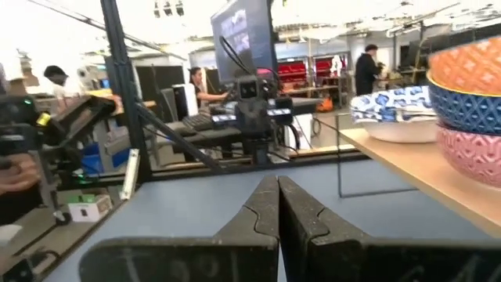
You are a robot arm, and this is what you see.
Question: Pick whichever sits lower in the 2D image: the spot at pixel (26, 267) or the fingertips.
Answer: In the 2D image, the spot at pixel (26, 267) appears lower than the fingertips.

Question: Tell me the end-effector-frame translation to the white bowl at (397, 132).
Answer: Go 20.8 cm to the right, 6.5 cm down and 26.6 cm forward.

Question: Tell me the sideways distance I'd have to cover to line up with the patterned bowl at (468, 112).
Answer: Approximately 16.5 cm to the right.

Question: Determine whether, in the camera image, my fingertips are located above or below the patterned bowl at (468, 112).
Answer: The fingertips appear below the patterned bowl at (468, 112) in the camera image.

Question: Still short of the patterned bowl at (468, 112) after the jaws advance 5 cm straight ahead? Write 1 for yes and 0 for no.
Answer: 1

